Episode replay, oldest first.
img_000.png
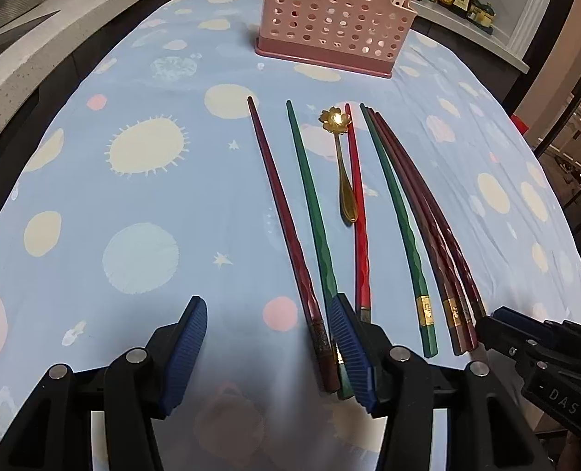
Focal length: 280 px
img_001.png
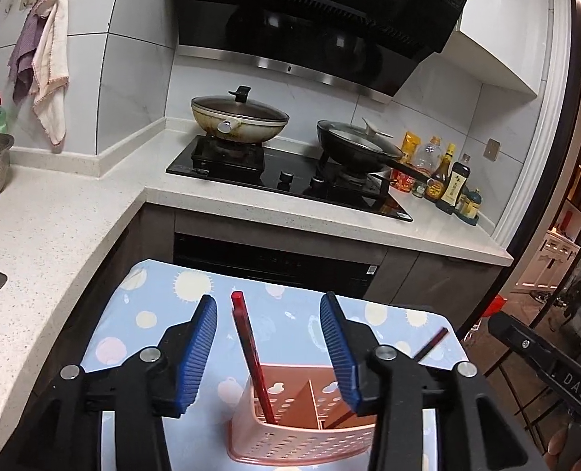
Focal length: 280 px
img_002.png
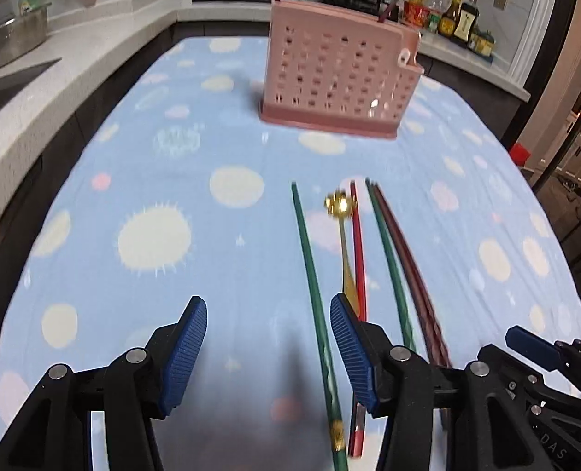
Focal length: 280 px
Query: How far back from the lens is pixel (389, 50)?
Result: ~241 millimeters
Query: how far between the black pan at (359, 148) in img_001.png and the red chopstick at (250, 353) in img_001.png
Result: ~759 millimeters
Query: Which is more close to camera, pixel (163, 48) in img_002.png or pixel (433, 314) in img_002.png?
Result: pixel (433, 314) in img_002.png
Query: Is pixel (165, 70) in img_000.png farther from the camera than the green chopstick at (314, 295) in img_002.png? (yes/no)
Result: yes
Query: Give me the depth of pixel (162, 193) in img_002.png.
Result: ~228 millimeters
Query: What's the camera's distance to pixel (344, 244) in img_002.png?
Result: ~229 millimeters
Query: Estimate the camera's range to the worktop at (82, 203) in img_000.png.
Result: ~154 millimeters
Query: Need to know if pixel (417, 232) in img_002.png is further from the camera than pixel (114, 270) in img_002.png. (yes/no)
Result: yes
